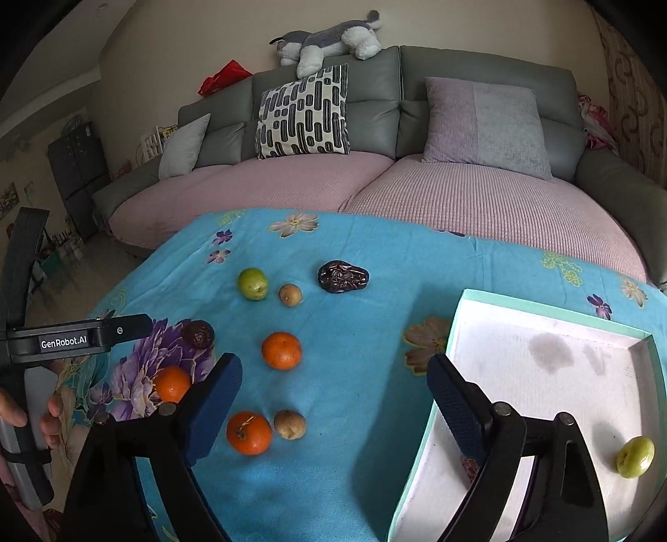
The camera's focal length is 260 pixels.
distance from the tan fruit at x=289, y=425 to the white tray at x=550, y=311 is roughly 0.26 meters
Along the camera's viewing axis, the white tray at x=550, y=311 is 0.18 meters out.
From where the picture was taken, the tan fruit at x=289, y=425 is about 0.17 meters away.
The camera is separated from point x=521, y=158 by 0.49 meters.
